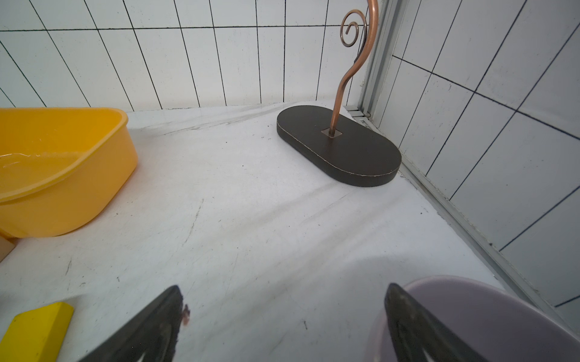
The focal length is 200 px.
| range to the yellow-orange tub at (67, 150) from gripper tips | 384 millimetres. |
